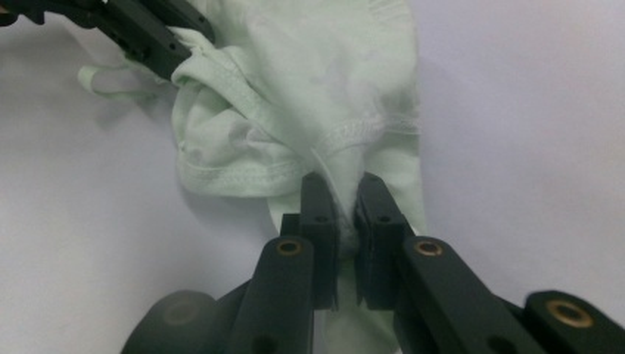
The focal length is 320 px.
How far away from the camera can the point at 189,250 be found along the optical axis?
130mm

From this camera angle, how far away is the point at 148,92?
178 mm

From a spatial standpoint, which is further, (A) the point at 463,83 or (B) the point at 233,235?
(A) the point at 463,83

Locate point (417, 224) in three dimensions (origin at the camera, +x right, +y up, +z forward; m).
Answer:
(0.037, -0.017, 0.111)

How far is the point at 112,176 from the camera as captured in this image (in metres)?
0.15

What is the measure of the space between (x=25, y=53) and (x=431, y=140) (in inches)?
9.96

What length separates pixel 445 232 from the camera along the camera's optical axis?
0.411 feet

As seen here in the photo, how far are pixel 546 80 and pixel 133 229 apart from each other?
214 mm

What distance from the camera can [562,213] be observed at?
130 millimetres

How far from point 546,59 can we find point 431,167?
4.06 inches

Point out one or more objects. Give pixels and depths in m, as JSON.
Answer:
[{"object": "garment", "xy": [310, 80], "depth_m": 0.106}]

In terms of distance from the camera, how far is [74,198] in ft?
0.48

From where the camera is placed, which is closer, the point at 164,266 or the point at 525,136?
the point at 164,266

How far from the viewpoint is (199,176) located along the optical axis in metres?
0.12

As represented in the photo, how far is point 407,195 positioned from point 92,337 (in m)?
0.12

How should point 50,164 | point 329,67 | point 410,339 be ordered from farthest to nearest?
point 50,164 → point 329,67 → point 410,339

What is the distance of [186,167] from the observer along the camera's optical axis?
0.392ft

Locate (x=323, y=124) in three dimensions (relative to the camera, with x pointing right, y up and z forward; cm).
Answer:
(0.4, 1.6, 9.7)
